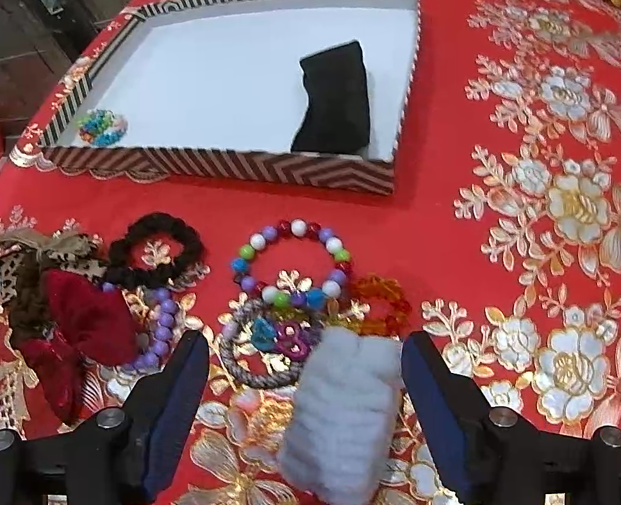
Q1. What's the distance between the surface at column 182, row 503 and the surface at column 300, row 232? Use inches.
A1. around 7 inches

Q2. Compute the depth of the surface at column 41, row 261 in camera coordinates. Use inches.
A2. around 10 inches

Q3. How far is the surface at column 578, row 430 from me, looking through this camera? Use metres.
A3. around 0.16 metres

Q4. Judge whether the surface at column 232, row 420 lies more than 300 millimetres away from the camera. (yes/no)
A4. no

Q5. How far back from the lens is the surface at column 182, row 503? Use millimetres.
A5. around 187 millimetres

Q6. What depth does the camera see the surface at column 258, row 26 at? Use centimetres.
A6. around 36 centimetres

